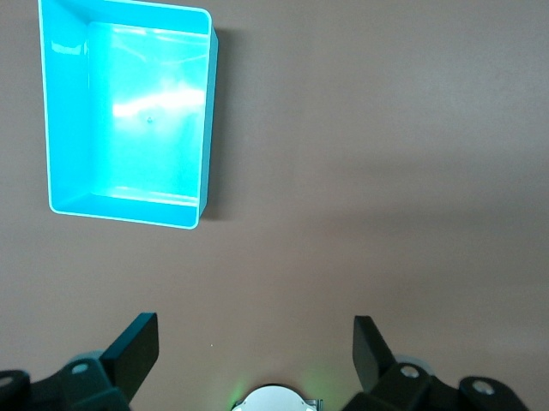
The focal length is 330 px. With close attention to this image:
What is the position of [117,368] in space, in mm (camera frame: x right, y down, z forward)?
(-56, 56, 115)

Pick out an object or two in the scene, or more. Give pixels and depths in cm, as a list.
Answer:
- empty teal bin (208, 120): 55.7 cm

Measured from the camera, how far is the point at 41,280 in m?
0.671

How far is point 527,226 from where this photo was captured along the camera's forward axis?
2.058ft

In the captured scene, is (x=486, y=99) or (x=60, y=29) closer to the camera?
(x=60, y=29)

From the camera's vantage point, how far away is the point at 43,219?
0.641m

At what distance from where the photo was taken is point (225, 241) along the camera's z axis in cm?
64.4

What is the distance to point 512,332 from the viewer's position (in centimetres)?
68.0

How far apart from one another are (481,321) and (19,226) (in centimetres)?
94.4

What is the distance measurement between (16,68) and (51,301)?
45.0 cm

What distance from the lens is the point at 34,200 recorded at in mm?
632

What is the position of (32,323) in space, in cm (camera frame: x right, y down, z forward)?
(-51.6, 24.0, 69.3)

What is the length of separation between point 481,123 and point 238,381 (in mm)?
704

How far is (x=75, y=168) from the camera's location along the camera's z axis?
585 mm

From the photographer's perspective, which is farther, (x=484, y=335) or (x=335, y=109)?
(x=484, y=335)

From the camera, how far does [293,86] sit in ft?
1.894

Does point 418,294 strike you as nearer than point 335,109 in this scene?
No

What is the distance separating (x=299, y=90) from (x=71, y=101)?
1.271ft
